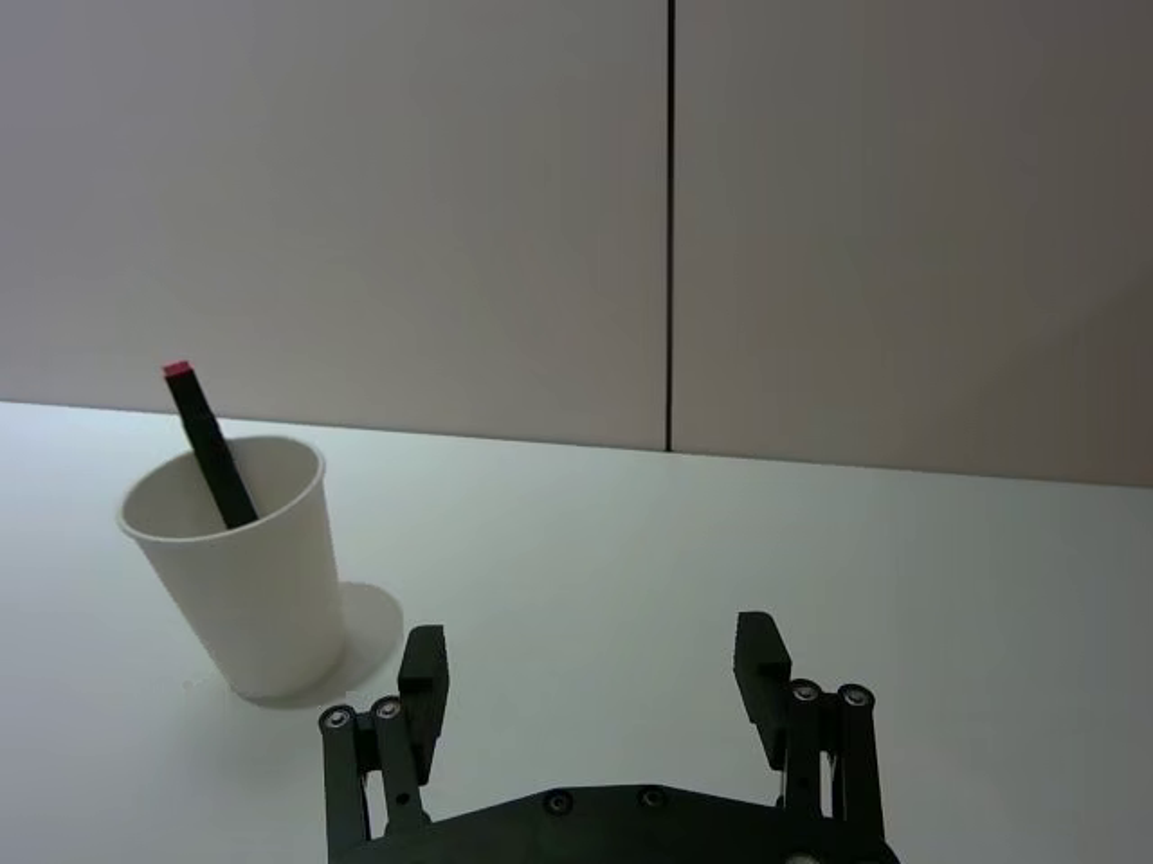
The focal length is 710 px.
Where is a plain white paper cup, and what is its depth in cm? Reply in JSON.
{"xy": [254, 585], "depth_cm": 31.3}
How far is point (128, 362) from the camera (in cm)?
62.6
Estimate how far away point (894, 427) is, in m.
0.488
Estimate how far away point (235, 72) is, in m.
0.469
